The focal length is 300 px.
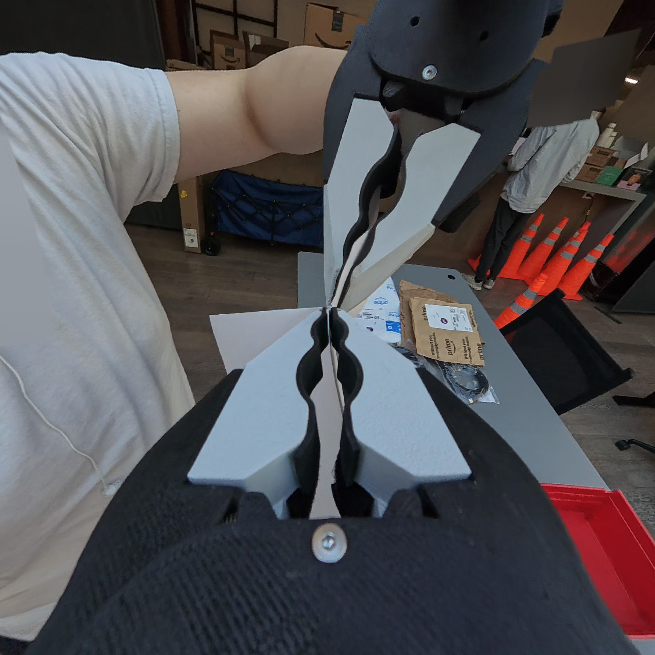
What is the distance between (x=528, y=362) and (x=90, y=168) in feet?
4.302

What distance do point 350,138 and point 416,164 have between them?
3.5 cm

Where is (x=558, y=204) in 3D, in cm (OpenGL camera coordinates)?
(244.7, 129.4, -311.3)

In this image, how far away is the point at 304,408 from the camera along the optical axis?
0.080 meters

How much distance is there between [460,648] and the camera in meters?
0.038

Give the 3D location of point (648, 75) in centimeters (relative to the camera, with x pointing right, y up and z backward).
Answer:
(326.9, 256.1, -301.9)

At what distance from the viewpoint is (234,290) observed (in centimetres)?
240.3

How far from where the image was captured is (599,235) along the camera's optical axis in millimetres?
3183

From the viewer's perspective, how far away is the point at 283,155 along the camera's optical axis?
8.964ft

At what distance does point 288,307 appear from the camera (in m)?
2.363

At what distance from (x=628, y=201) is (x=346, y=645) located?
4383 mm

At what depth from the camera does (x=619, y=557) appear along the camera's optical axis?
55.4 cm

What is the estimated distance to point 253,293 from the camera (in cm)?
240.9

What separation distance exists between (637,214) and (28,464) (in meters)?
4.496

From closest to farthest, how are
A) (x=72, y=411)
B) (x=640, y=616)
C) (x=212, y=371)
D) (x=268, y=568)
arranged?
(x=268, y=568) < (x=72, y=411) < (x=640, y=616) < (x=212, y=371)

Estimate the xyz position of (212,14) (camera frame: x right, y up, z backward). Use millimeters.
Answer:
(-1341, 3647, -3621)

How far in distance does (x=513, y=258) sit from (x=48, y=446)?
3.973 m

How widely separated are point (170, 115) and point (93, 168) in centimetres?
9.6

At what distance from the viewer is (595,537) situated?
59.8cm

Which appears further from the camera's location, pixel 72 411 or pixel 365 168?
pixel 72 411

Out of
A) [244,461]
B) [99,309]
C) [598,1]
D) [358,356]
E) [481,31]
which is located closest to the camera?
[244,461]

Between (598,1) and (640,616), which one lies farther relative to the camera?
(598,1)

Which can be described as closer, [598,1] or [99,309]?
[99,309]
